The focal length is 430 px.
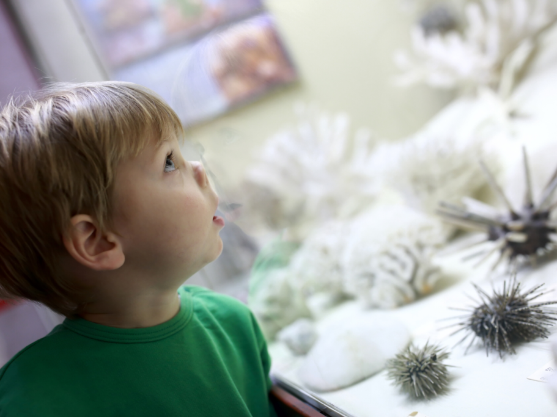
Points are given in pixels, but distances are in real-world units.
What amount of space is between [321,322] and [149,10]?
0.85m

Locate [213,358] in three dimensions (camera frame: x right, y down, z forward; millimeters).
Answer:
(-95, 219, 624)

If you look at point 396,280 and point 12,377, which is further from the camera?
point 396,280

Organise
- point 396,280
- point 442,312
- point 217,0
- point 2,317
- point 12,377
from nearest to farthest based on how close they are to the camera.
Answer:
point 12,377, point 442,312, point 396,280, point 217,0, point 2,317

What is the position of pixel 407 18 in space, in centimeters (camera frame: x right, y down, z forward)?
(43, -64, 145)

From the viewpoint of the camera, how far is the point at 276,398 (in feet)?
2.35

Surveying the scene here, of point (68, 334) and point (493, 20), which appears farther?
point (493, 20)

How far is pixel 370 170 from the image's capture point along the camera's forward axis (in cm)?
125

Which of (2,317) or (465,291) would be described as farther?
(2,317)

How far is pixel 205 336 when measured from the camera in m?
0.64

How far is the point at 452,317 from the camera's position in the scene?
0.63 meters

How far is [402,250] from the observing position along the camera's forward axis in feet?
2.74

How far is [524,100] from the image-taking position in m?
1.09

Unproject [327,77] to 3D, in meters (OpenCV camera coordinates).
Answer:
(0.14, -0.37, 1.22)

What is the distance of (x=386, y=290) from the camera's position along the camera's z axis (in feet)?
2.68

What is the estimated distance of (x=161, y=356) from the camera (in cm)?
58

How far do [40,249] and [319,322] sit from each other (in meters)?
0.58

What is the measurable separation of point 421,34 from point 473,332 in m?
1.16

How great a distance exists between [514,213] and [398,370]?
13.6 inches

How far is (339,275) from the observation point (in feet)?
3.12

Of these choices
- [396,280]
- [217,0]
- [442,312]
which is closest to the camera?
[442,312]

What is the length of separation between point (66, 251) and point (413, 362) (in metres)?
0.45

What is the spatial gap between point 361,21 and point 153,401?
1088mm
